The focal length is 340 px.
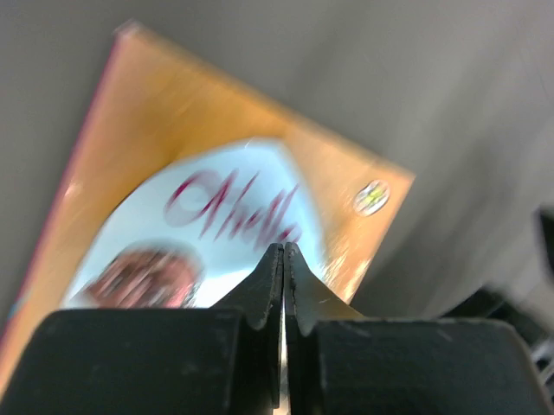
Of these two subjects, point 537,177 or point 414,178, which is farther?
point 537,177

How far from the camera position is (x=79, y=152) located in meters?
0.118

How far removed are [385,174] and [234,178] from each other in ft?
0.259

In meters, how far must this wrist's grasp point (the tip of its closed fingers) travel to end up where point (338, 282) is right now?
0.041

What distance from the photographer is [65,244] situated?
125 millimetres

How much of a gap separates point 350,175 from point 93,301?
0.122 meters

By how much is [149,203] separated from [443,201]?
0.532 feet

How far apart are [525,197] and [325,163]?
0.165 metres

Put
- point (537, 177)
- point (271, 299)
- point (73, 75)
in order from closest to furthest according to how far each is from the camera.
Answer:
1. point (271, 299)
2. point (73, 75)
3. point (537, 177)

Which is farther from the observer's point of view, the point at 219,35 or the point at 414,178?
the point at 414,178

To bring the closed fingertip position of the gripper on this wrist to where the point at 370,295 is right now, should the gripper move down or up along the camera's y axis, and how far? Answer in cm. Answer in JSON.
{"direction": "down", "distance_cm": 3.3}

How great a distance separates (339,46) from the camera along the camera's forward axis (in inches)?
5.72

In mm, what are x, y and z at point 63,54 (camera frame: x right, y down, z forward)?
(-73, -51, 112)

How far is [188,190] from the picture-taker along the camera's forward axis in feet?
0.437

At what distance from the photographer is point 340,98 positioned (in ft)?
0.503

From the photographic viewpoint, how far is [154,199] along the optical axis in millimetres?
130

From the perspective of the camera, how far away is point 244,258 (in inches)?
5.89

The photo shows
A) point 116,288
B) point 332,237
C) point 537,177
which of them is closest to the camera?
point 116,288

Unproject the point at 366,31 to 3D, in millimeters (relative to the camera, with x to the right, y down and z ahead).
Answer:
(37, -78, 148)

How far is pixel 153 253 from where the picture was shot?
13.7cm

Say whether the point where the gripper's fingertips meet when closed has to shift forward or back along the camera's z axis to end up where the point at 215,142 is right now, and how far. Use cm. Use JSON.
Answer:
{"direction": "back", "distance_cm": 1.9}

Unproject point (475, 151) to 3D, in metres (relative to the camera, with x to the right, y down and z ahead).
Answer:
(0.113, -0.033, 0.195)

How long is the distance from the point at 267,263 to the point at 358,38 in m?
0.106

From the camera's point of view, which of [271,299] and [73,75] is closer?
[271,299]

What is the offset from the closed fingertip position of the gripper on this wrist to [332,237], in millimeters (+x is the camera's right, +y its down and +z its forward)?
(24, -5, 13)

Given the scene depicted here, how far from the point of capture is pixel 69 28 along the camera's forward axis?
4.35 inches
